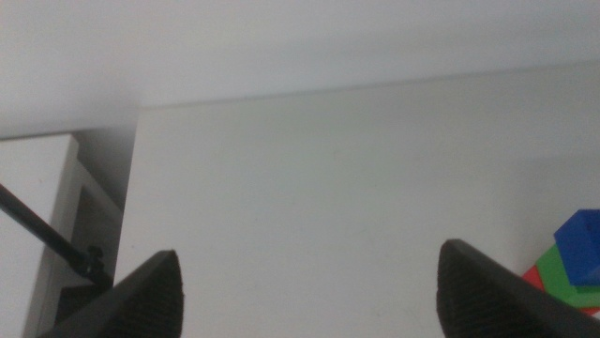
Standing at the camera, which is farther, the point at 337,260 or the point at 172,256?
the point at 337,260

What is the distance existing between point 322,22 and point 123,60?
27.6 cm

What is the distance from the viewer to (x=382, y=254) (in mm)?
512

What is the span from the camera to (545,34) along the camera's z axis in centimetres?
59.8

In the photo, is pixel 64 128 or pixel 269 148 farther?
pixel 64 128

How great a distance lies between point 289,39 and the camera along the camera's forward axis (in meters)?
0.574

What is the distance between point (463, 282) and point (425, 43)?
55.2 centimetres

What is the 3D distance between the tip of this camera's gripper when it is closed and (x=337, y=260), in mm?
403

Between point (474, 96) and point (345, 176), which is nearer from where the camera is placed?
point (345, 176)

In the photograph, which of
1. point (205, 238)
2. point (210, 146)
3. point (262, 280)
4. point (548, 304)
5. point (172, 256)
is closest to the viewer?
point (548, 304)

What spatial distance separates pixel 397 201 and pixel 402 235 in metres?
0.047

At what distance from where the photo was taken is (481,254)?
0.347 feet

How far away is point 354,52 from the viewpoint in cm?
59.9

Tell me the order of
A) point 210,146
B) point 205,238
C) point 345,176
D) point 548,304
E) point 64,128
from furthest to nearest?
point 64,128
point 210,146
point 345,176
point 205,238
point 548,304

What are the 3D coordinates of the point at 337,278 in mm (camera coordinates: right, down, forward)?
(45, 128, 500)

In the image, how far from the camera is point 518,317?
8.0cm

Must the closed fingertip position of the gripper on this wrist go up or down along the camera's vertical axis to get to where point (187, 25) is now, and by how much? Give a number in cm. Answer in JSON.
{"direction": "up", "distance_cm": 21.4}

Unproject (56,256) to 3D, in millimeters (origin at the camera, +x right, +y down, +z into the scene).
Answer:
(-317, 114, 556)

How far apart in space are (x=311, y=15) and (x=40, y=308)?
488 mm

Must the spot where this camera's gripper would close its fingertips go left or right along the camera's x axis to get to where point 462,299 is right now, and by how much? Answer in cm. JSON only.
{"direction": "right", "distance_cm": 3.6}

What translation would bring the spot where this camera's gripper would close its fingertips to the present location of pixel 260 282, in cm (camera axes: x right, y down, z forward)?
(-5.1, 10.3, 38.6)

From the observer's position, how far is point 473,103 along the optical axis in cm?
62.8

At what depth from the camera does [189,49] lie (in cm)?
57.5

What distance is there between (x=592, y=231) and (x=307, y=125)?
0.378 m

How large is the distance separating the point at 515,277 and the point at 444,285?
2.3cm

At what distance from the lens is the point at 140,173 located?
0.604 metres

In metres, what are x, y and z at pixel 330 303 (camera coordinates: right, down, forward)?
(0.035, 0.154, 0.487)
